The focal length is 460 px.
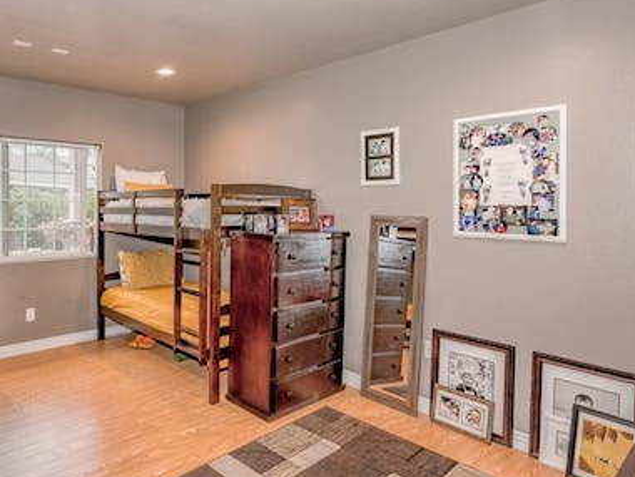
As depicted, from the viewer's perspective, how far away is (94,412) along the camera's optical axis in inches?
114

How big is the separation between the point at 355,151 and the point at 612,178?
160 cm

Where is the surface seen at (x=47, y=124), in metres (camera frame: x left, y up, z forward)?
(2.56, 1.08, 4.04)

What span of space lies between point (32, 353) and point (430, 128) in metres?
3.92

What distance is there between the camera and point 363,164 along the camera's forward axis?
3588 mm

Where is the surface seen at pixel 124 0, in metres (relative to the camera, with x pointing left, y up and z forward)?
(1.06, 1.30, 2.42)

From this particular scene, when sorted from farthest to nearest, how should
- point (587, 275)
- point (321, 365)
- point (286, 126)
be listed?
point (286, 126), point (321, 365), point (587, 275)

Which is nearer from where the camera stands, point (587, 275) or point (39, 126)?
point (587, 275)

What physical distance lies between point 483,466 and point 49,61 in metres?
4.04

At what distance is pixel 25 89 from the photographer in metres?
3.88

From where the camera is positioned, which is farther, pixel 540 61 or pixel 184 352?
pixel 184 352

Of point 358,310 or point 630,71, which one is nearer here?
point 630,71

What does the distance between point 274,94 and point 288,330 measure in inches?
86.1

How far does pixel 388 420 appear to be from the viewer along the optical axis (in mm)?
3181

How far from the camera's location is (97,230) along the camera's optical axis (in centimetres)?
446

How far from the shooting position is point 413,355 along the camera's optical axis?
10.9 ft

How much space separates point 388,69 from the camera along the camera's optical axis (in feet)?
11.3

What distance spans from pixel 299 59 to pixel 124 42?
1.31 meters

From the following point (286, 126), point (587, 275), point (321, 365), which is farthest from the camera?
point (286, 126)

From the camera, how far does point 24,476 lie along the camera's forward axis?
7.09ft

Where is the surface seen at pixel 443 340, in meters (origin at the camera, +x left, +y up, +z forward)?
(-0.80, -0.68, 3.23)

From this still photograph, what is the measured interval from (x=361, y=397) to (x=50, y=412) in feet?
7.27

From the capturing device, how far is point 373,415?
323 centimetres
